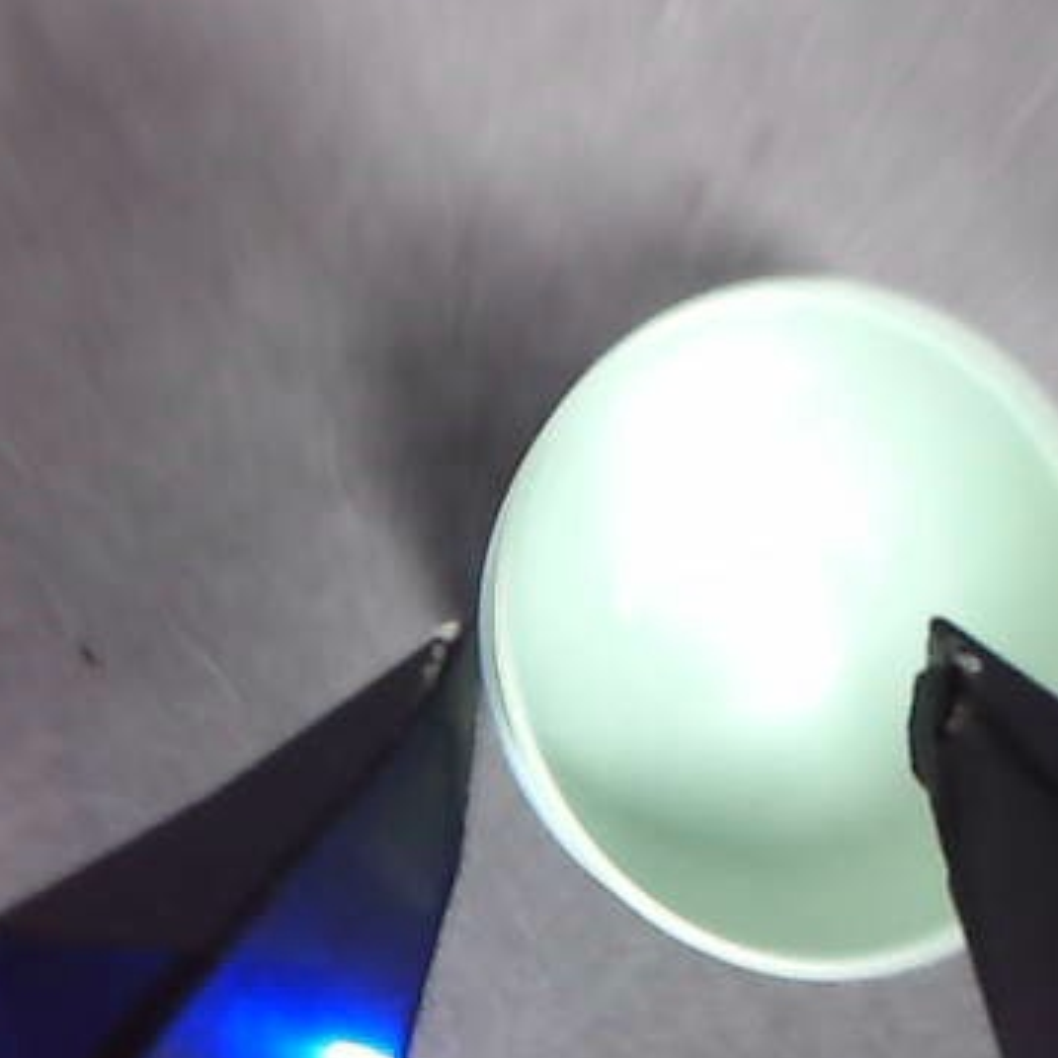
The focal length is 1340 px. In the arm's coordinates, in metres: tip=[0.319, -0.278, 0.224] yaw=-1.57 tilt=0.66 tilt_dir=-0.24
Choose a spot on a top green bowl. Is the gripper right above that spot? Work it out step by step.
Top green bowl: pixel (804, 617)
Going straight down, the gripper lands at: (555, 735)
Error right in the picture ≈ 0.066 m
Error up in the picture ≈ 0.031 m
Picture right, in the arm's axes = (cos(yaw), sin(yaw)) = (cos(-1.57), sin(-1.57)) = (0.001, -1.000)
Picture up, in the arm's axes = (-sin(yaw), cos(yaw)) = (1.000, 0.001)
Move = error right × picture right + error up × picture up = 0.066 × (0.001, -1.000) + 0.031 × (1.000, 0.001) = (0.031, -0.066) m
Target = tip + move = (0.319, -0.278) + (0.031, -0.066) = (0.350, -0.344) m
Distance to move = √(0.031² + (-0.066)²) = 0.073 m
Lined up (within 0.02 m)? 0.073 ≥ 0.02, so no
